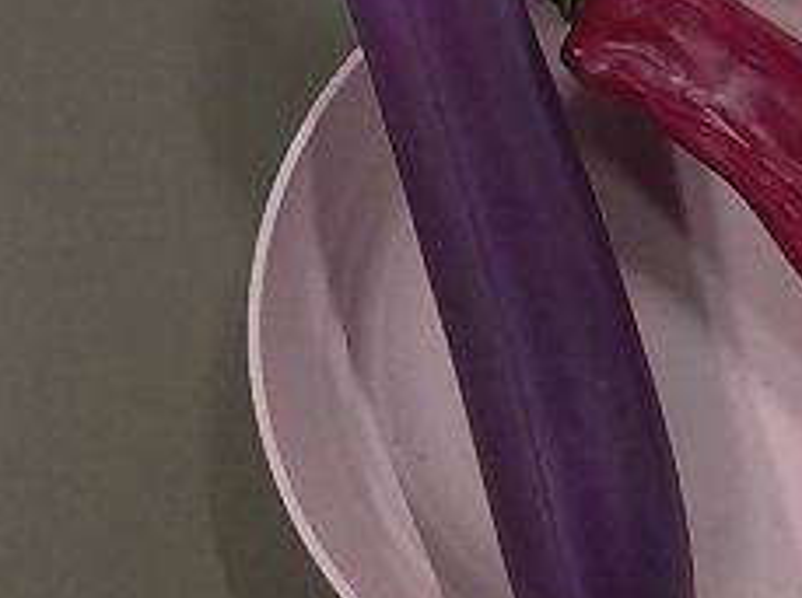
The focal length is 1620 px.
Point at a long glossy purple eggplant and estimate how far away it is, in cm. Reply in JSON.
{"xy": [551, 368], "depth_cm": 34.0}
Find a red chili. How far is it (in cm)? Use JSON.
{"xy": [786, 124], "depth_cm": 34.9}
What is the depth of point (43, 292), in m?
0.410
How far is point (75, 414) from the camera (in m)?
0.401
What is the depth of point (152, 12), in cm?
42.3
